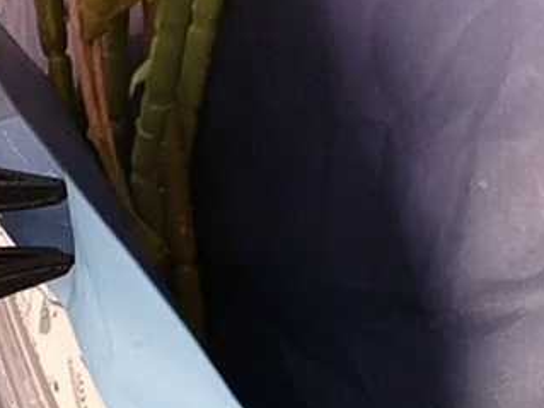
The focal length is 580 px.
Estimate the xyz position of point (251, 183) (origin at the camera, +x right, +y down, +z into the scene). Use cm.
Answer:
(-0.4, -0.4, 10.6)

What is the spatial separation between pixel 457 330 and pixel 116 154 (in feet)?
0.26

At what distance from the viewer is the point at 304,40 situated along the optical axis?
0.09 meters

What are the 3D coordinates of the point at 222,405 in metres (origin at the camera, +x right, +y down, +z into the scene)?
(-0.010, 0.040, 0.110)

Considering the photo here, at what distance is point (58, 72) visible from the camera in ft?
0.45

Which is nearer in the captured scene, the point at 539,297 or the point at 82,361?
the point at 539,297

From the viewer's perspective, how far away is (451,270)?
72 millimetres

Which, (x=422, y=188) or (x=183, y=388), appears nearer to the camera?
(x=422, y=188)

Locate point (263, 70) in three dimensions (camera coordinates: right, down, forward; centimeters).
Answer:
(-0.2, -2.4, 10.1)

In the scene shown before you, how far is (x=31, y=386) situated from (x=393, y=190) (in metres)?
0.29

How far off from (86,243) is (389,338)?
0.12 m

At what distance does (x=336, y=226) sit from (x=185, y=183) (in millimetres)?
40

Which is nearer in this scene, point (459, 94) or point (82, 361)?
point (459, 94)

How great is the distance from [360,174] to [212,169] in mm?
42

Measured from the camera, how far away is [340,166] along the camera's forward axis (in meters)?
0.09

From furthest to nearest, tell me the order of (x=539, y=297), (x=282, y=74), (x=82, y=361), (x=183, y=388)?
(x=82, y=361), (x=183, y=388), (x=282, y=74), (x=539, y=297)

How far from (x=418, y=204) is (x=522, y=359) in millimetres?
24

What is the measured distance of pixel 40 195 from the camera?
0.18 metres

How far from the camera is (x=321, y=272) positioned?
92 millimetres

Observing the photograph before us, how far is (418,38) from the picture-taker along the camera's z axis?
2.89 inches

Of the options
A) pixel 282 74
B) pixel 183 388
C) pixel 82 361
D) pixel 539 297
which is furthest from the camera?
pixel 82 361

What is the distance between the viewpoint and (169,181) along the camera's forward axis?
0.12m

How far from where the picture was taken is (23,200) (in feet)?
0.59
